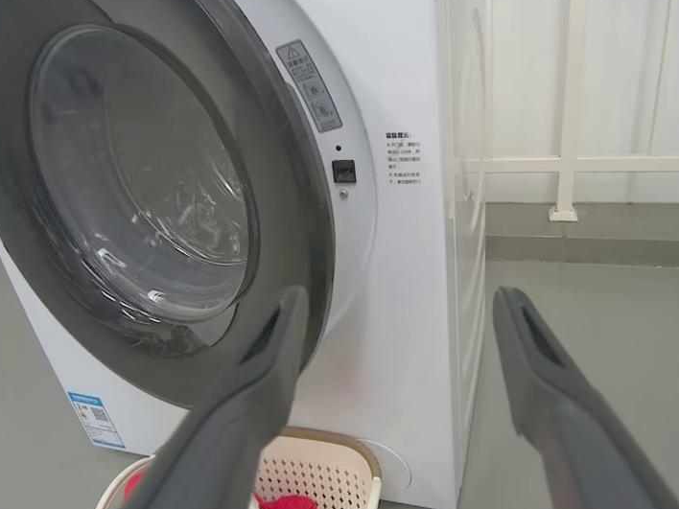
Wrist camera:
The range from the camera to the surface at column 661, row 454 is 24.8 in.
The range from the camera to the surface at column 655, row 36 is 39.8 in.
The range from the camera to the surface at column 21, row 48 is 18.2 in.
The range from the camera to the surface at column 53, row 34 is 17.7 in.
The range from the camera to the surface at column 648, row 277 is 41.6 in.
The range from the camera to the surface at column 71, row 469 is 31.5 in.
